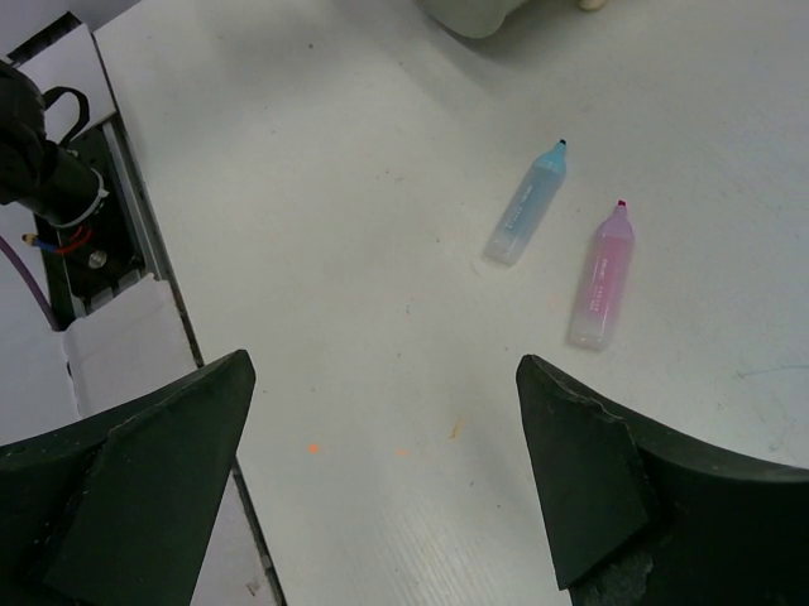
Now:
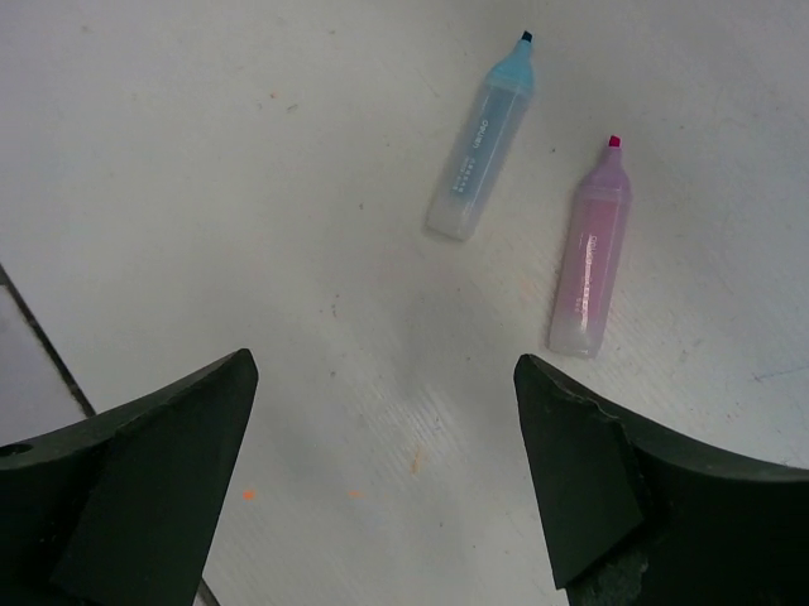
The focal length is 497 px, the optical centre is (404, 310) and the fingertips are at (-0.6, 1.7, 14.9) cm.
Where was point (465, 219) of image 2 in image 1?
[512, 248]
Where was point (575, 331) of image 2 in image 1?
[590, 332]
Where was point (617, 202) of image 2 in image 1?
[622, 239]
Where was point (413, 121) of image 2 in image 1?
[482, 189]
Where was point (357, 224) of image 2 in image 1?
[433, 251]
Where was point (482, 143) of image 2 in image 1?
[527, 199]
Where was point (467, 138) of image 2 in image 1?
[517, 196]
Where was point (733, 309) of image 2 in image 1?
[717, 323]
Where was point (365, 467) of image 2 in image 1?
[414, 430]
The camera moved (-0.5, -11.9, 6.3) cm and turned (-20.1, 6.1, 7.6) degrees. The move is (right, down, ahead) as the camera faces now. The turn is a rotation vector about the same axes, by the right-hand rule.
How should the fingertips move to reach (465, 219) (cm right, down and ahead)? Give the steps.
In image 1: (512, 248)
Lens distortion: small
With the camera's turn undone = (512, 248) rotated by (20.1, -6.1, -7.6) degrees = (444, 45)
Parallax in y = 45 - 219 = -174 px
Pixels from centre = 45 - 310 = -265 px
Depth = (focal length * move down - pixels from centre * move ahead) / parallax = (497 * (-11.9) - (-265) * 6.3) / (-174) = (-5914.3 - (-1669.5)) / (-174) = -4244.8 / (-174) = 24.4 cm
Right of the camera = (x - centre x) * depth / focal length = (465 - 404) * 24.4 / 497 = 3.0 cm
Down from the camera = (y - centre y) * depth / focal length = (219 - 310) * 24.4 / 497 = -4.5 cm
Offset = (right, down, depth) - fingertips = (3.0, -4.5, 24.4) - (-0.6, 1.7, 14.9) = (3.6, -6.2, 9.5) cm
Between the fingers? no
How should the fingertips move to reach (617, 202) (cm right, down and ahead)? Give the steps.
In image 1: (622, 239)
Lens distortion: small
With the camera's turn undone = (622, 239) rotated by (20.1, -6.1, -7.6) degrees = (561, 22)
Parallax in y = 22 - 202 = -180 px
Pixels from centre = 22 - 310 = -288 px
Depth = (focal length * move down - pixels from centre * move ahead) / parallax = (497 * (-11.9) - (-288) * 6.3) / (-180) = (-5914.3 - (-1814.4)) / (-180) = -4099.9 / (-180) = 22.8 cm
Right of the camera = (x - centre x) * depth / focal length = (617 - 404) * 22.8 / 497 = 9.8 cm
Down from the camera = (y - centre y) * depth / focal length = (202 - 310) * 22.8 / 497 = -5.0 cm
Offset = (right, down, depth) - fingertips = (9.8, -5.0, 22.8) - (-0.6, 1.7, 14.9) = (10.4, -6.7, 7.9) cm
Between the fingers? no
